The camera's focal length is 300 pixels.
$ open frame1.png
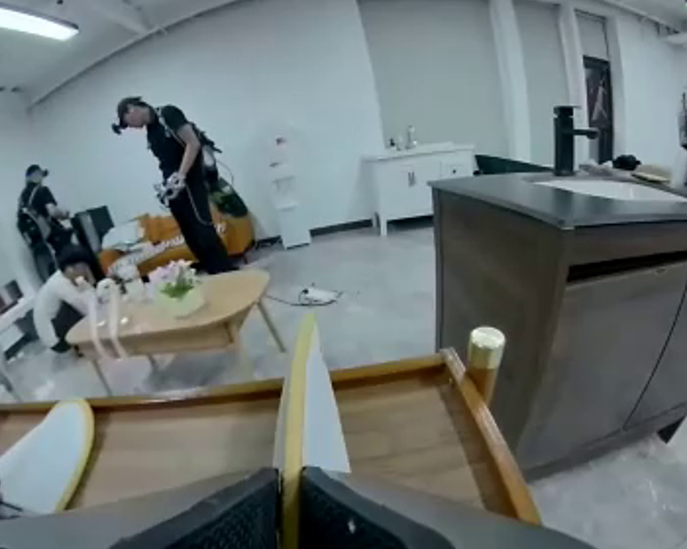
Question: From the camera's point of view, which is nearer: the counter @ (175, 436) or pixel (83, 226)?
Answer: The counter @ (175, 436)

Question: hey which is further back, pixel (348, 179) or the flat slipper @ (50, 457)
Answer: Pixel (348, 179)

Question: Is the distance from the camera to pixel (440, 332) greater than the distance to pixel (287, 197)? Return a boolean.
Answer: False

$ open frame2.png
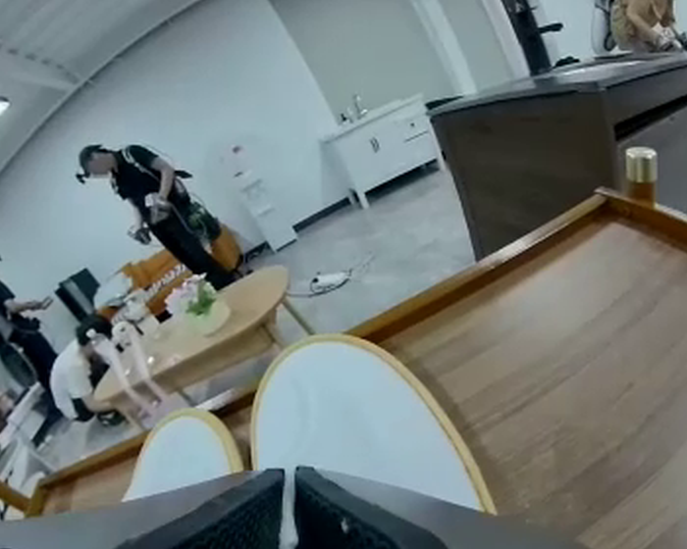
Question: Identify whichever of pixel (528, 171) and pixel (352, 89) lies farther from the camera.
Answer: Pixel (352, 89)

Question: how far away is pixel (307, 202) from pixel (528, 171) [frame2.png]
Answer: Approximately 9.5 feet

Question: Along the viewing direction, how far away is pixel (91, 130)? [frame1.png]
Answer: Approximately 8.7 feet

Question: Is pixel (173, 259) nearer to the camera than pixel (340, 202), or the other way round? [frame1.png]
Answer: Pixel (173, 259)

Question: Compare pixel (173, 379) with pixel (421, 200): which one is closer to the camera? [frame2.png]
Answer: Pixel (173, 379)

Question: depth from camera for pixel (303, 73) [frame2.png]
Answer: Approximately 9.3 feet

